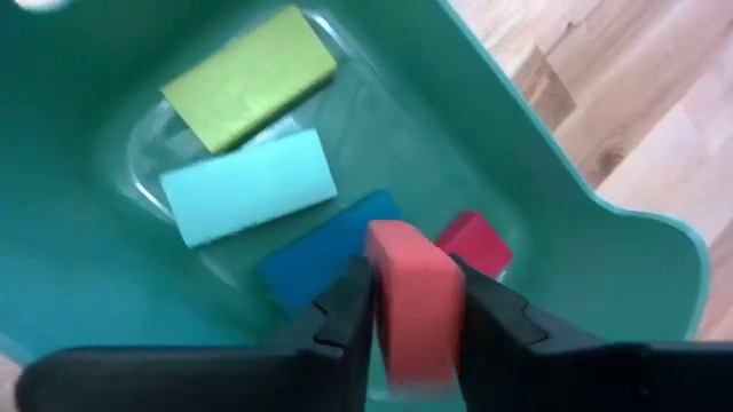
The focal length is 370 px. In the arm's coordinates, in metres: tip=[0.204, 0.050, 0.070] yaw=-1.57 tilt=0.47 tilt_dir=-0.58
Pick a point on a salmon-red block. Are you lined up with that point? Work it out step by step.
Salmon-red block: pixel (414, 300)
Going straight down, the gripper lands at: (355, 257)
Offset right in the picture ≈ -0.009 m, after correcting for the viewing angle (in raw pixels, the point is right of the landing spot)
Offset up in the picture ≈ -0.001 m
Picture right, in the arm's axes = (cos(yaw), sin(yaw)) = (cos(-1.57), sin(-1.57)) = (0.001, -1.000)
Picture up, in the arm's axes = (-sin(yaw), cos(yaw)) = (1.000, 0.001)
Move = offset right * picture right + offset up * picture up = -0.009 * (0.001, -1.000) + (-0.001) * (1.000, 0.001) = (-0.001, 0.009) m
Goal = tip + move = (0.204, 0.050) + (-0.001, 0.009) = (0.203, 0.059) m
Distance to move = sqrt((-0.001)^2 + 0.009^2) = 0.009 m
Lined up (within 0.02 m)? 0.009 < 0.02, so yes
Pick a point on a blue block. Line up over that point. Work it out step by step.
Blue block: pixel (312, 258)
Going straight down, the gripper lands at: (355, 257)
Offset right in the picture ≈ -0.021 m
Offset up in the picture ≈ 0.002 m
Picture right, in the arm's axes = (cos(yaw), sin(yaw)) = (cos(-1.57), sin(-1.57)) = (0.001, -1.000)
Picture up, in the arm's axes = (-sin(yaw), cos(yaw)) = (1.000, 0.001)
Move = offset right * picture right + offset up * picture up = -0.021 * (0.001, -1.000) + 0.002 * (1.000, 0.001) = (0.002, 0.021) m
Goal = tip + move = (0.204, 0.050) + (0.002, 0.021) = (0.206, 0.071) m
Distance to move = sqrt(0.002^2 + 0.021^2) = 0.021 m
Lined up before the move (within 0.02 m)? 0.021 >= 0.02, so no
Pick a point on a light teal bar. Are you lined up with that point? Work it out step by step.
Light teal bar: pixel (247, 199)
Going straight down, the gripper lands at: (355, 257)
Offset right in the picture ≈ -0.046 m
Offset up in the picture ≈ 0.025 m
Picture right, in the arm's axes = (cos(yaw), sin(yaw)) = (cos(-1.57), sin(-1.57)) = (0.001, -1.000)
Picture up, in the arm's axes = (-sin(yaw), cos(yaw)) = (1.000, 0.001)
Move = offset right * picture right + offset up * picture up = -0.046 * (0.001, -1.000) + 0.025 * (1.000, 0.001) = (0.025, 0.046) m
Goal = tip + move = (0.204, 0.050) + (0.025, 0.046) = (0.229, 0.096) m
Distance to move = sqrt(0.025^2 + 0.046^2) = 0.052 m
Lined up (within 0.02 m)? 0.052 >= 0.02, so no
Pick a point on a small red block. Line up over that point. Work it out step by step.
Small red block: pixel (474, 243)
Going straight down, the gripper lands at: (355, 257)
Offset right in the picture ≈ 0.052 m
Offset up in the picture ≈ 0.006 m
Picture right, in the arm's axes = (cos(yaw), sin(yaw)) = (cos(-1.57), sin(-1.57)) = (0.001, -1.000)
Picture up, in the arm's axes = (-sin(yaw), cos(yaw)) = (1.000, 0.001)
Move = offset right * picture right + offset up * picture up = 0.052 * (0.001, -1.000) + 0.006 * (1.000, 0.001) = (0.006, -0.052) m
Goal = tip + move = (0.204, 0.050) + (0.006, -0.052) = (0.210, -0.002) m
Distance to move = sqrt(0.006^2 + (-0.052)^2) = 0.052 m
Lined up before the move (within 0.02 m)? 0.052 >= 0.02, so no
